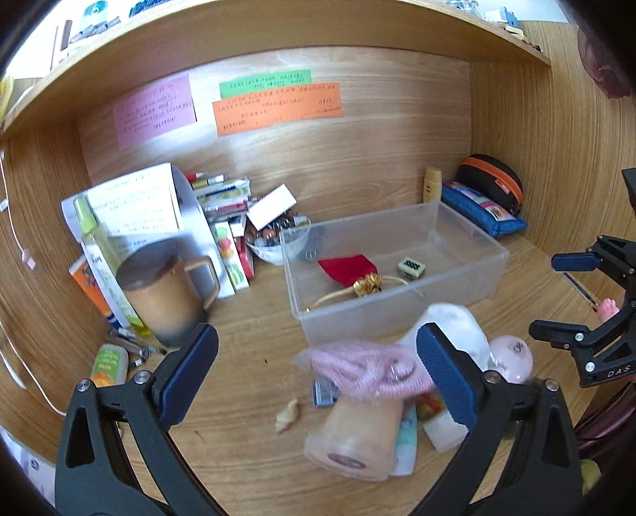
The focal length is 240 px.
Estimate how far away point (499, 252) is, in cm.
23.9
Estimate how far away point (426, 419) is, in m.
0.166
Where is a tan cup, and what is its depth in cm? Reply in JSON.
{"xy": [357, 433], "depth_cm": 12.3}
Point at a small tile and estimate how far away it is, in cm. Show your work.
Location: (411, 267)
Edge pixels: (399, 262), (423, 274)
Size in pixels = √((423 − 399)² + (274 − 262)²) = 27 px
Real size ≈ 3.7 cm
Distance = focal length × real size / size in pixels = 240 × 3.7 / 27 = 32.9 cm
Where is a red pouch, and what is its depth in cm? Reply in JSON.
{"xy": [346, 266], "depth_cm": 33.4}
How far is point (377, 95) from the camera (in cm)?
35.6
